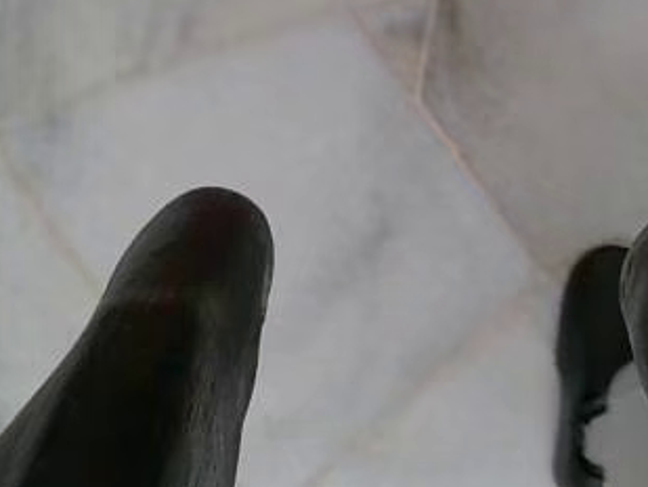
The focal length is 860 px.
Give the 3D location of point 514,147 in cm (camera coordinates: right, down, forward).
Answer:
(14.4, -7.1, 63.1)

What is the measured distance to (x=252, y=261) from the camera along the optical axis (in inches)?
3.92

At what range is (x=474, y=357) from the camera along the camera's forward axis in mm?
637

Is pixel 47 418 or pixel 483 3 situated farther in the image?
pixel 483 3

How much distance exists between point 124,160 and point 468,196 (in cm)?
26.8

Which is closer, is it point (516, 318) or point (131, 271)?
point (131, 271)

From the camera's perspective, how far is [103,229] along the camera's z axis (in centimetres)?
67.8

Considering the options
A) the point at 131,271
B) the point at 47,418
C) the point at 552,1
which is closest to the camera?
the point at 47,418

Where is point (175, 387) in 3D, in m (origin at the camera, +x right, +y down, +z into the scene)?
(-0.012, 0.011, 0.068)

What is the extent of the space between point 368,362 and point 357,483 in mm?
93

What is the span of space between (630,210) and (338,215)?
0.718 ft

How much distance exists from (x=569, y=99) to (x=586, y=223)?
0.308ft

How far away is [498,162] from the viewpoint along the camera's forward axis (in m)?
0.633

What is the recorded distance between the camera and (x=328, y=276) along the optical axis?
2.143 ft

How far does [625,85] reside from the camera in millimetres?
619

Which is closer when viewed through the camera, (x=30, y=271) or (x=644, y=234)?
(x=644, y=234)

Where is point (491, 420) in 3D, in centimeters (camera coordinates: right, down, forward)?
(12.6, 13.4, 63.6)

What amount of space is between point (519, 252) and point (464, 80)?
0.136 m

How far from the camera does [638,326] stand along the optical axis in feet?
0.330

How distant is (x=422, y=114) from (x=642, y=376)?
0.553 metres

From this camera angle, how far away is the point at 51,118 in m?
0.684

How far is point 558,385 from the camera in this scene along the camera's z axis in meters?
0.628

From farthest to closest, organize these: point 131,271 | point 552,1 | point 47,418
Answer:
point 552,1 → point 131,271 → point 47,418
